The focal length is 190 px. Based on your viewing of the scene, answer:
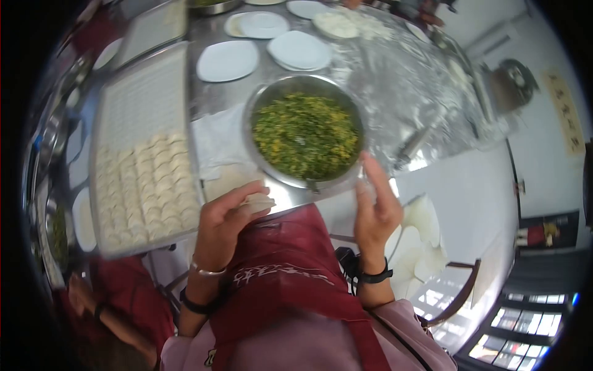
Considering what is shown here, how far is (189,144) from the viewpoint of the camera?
36.6cm

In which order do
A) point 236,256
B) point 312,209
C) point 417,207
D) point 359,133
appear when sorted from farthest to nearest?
point 417,207 → point 312,209 → point 359,133 → point 236,256

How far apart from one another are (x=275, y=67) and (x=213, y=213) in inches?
18.14

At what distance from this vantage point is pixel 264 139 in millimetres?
384

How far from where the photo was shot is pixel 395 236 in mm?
631

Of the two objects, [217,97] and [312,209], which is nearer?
[217,97]

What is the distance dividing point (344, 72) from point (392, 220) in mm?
536

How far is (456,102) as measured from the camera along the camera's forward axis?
2.534 feet

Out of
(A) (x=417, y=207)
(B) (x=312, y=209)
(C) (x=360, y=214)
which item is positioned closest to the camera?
(C) (x=360, y=214)

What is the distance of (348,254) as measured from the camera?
1.055 feet

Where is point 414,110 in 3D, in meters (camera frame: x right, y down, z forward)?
(0.401, -0.285, 0.610)

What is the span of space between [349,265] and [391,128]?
450 mm

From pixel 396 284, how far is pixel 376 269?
0.458 metres

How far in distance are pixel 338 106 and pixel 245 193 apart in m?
0.350

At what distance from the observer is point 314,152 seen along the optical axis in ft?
1.417

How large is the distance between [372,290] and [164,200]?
478 millimetres

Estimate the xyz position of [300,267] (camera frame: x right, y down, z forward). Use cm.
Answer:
(-2.1, 17.6, 38.6)

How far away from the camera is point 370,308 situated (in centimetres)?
27.6

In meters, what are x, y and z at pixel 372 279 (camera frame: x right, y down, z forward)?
(0.105, 0.157, 0.278)

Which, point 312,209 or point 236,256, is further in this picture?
point 312,209

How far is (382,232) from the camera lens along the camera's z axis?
0.777 ft

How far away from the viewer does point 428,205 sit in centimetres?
70.2

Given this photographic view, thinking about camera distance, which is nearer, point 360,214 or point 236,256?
point 360,214
